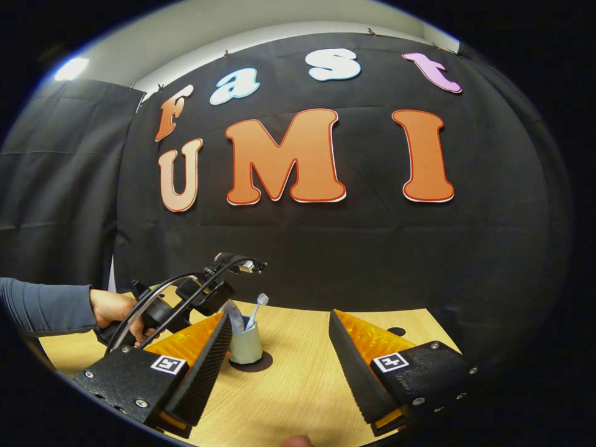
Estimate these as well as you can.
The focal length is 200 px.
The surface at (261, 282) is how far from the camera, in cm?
I'd say 61.7 cm.
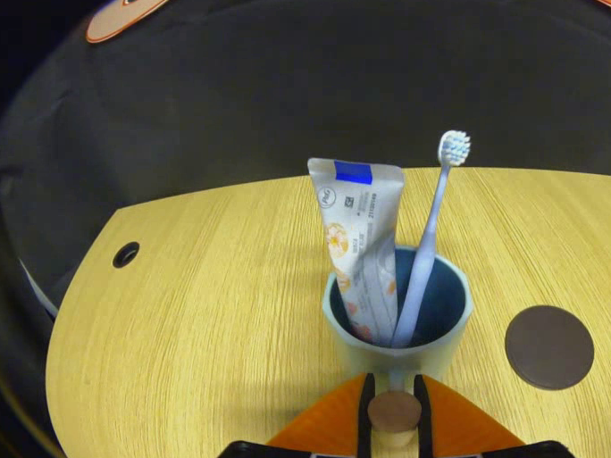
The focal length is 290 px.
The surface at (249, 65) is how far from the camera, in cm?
I'd say 30.2 cm.
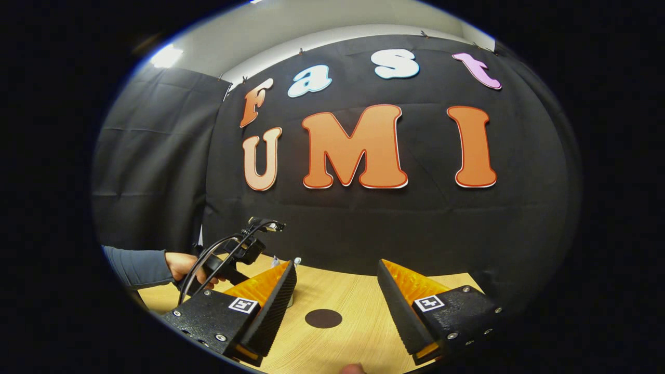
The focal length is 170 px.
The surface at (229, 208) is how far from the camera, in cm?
I'd say 81.6 cm.
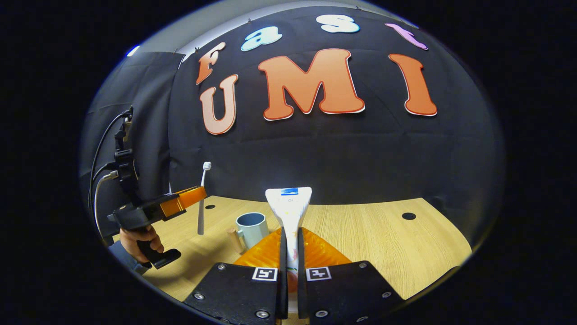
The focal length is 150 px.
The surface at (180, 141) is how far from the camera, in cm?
I'd say 69.4 cm.
